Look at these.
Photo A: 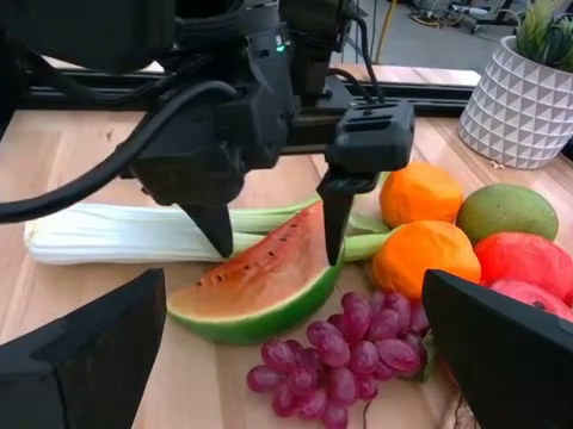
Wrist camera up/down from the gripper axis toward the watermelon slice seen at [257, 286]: Down.
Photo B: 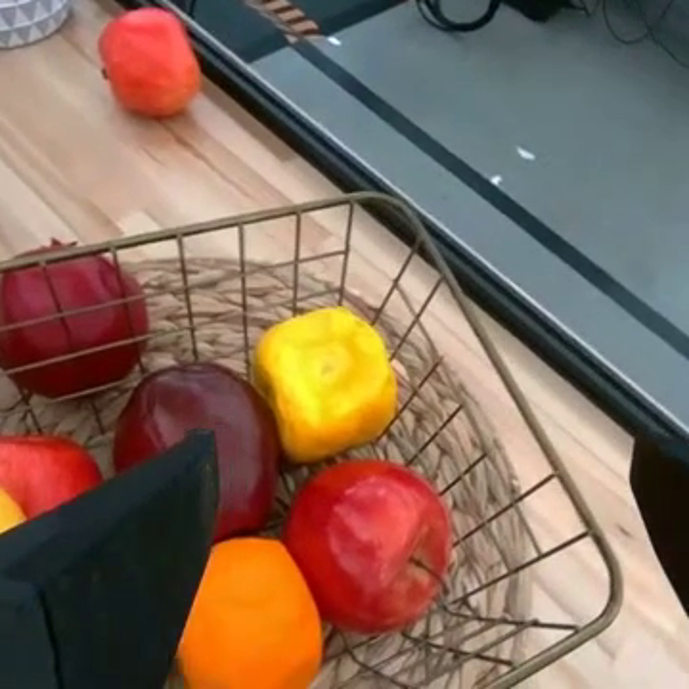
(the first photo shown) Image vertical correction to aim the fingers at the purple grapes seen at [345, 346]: Down.
